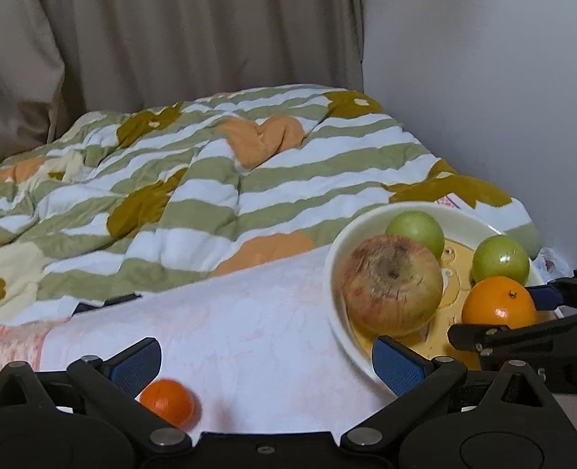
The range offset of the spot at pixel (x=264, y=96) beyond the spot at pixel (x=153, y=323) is 828 mm.
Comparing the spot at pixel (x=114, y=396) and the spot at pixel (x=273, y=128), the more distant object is the spot at pixel (x=273, y=128).
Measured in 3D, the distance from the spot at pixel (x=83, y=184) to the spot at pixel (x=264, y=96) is 659 mm.
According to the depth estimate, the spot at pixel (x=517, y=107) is 612 mm from the camera.
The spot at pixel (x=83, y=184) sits 718 mm from the camera.
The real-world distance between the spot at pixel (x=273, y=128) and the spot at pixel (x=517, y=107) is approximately 617 mm.
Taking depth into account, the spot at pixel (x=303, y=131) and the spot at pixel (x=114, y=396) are 838 mm apart.
